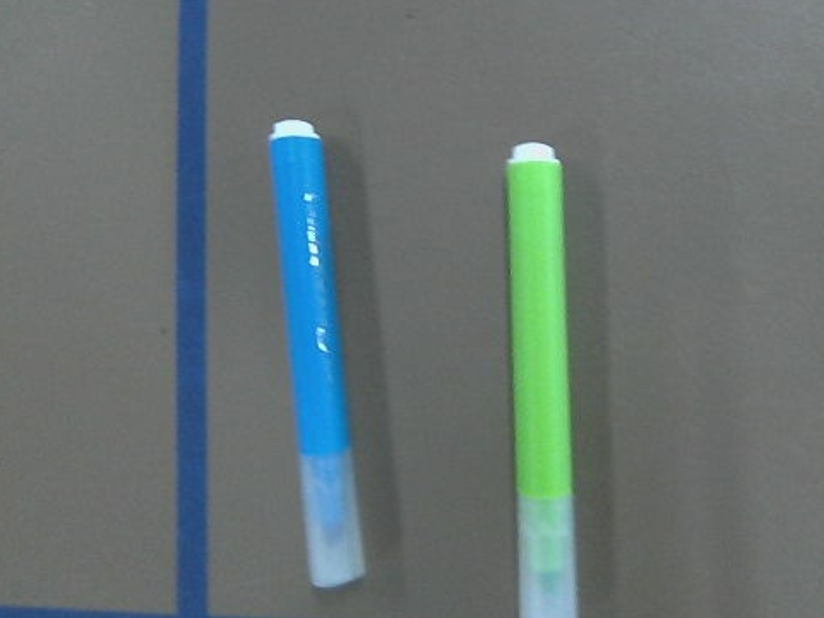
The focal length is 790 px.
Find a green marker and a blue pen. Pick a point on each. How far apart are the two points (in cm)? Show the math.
Green marker: at (538, 365), depth ≈ 21.9 cm
Blue pen: at (316, 346), depth ≈ 22.9 cm
Gap across the image ≈ 6.4 cm
Depth gap = 22.9 - 21.9 = 1.0 cm
Straight-line distance = √(gap across the image² + depth gap²) = √(6.4² + 1.0²) = 6.5 cm
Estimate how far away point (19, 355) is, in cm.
25.5
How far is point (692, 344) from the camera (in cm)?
22.7
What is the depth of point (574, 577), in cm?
22.1
